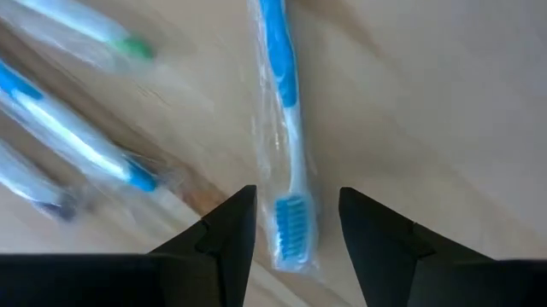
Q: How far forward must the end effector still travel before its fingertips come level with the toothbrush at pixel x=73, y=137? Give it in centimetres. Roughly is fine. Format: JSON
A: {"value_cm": 2}
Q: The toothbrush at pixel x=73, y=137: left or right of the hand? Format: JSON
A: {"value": "left"}
